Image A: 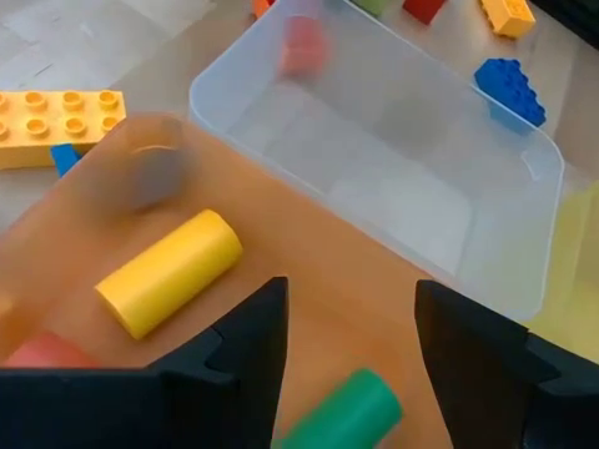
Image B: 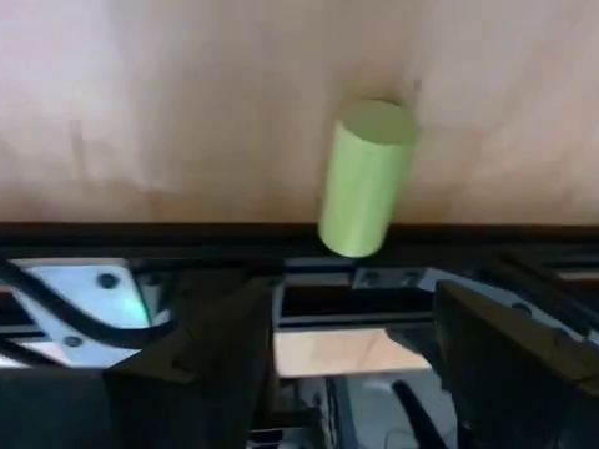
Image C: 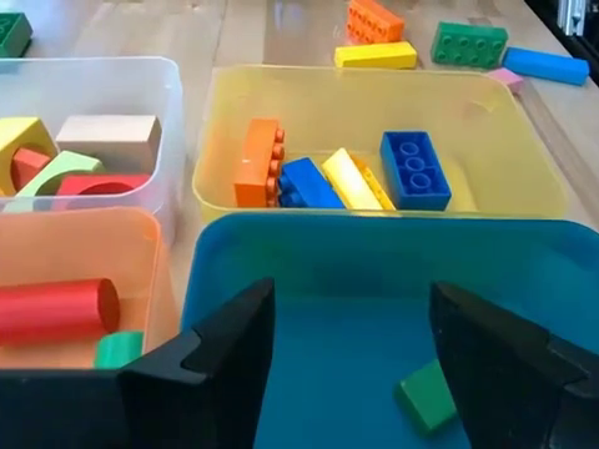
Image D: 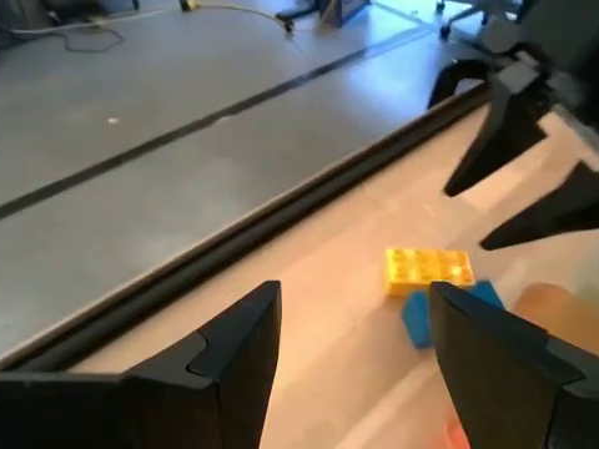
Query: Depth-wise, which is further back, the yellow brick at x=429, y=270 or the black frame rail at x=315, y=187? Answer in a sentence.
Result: When the yellow brick at x=429, y=270 and the black frame rail at x=315, y=187 are compared by camera distance, the farther is the black frame rail.
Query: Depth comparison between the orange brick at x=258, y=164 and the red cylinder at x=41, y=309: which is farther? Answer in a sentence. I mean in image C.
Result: In terms of distance to the camera, between the orange brick at x=258, y=164 and the red cylinder at x=41, y=309 the larger belongs to the orange brick.
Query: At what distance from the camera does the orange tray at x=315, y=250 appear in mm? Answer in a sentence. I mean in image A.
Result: The estimated depth of the orange tray at x=315, y=250 from the camera is 193 mm.
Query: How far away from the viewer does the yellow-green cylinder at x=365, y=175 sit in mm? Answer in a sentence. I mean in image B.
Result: The yellow-green cylinder at x=365, y=175 lies at roughly 149 mm from the camera.
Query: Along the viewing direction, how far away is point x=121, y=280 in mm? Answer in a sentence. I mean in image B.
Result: Point x=121, y=280 sits 176 mm from the camera.
